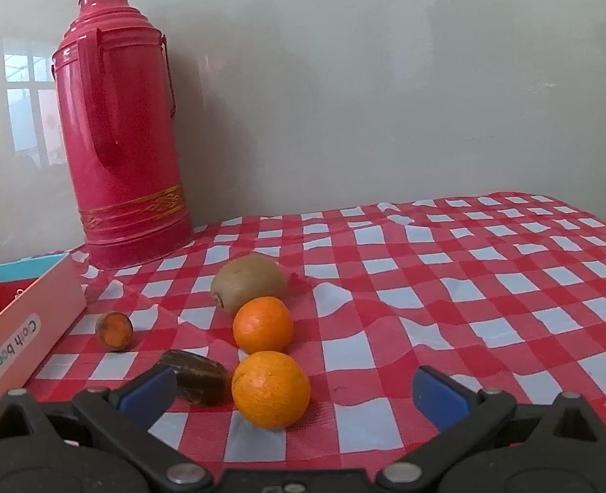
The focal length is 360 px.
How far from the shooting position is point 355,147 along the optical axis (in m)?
0.525

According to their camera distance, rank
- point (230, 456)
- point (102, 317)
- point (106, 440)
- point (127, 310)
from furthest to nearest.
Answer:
1. point (127, 310)
2. point (102, 317)
3. point (230, 456)
4. point (106, 440)

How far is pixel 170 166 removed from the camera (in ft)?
1.400

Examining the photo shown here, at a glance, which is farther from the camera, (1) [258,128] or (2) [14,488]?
(1) [258,128]

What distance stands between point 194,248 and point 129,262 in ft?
0.269

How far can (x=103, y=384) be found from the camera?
20.7 centimetres

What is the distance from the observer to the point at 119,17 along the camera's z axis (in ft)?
1.087

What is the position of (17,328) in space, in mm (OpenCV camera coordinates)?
(-212, 55, 206)

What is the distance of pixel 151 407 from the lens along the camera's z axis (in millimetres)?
102

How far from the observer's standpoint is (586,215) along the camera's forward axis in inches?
16.69

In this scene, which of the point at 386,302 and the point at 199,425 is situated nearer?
the point at 199,425

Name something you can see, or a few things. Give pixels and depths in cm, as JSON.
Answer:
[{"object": "small cut fruit", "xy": [114, 330], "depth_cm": 23.6}, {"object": "kiwi", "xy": [248, 279], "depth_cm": 25.8}, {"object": "loose orange", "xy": [271, 389], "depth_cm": 15.6}, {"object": "dark fruit", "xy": [199, 376], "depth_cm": 17.8}]

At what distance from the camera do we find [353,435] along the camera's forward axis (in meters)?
0.158

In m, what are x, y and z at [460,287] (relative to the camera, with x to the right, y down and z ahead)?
(0.129, 0.032, 0.281)

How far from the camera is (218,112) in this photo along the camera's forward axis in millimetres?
500

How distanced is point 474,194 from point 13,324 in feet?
2.034

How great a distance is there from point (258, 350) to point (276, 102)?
0.393m

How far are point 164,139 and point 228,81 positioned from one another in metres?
0.142
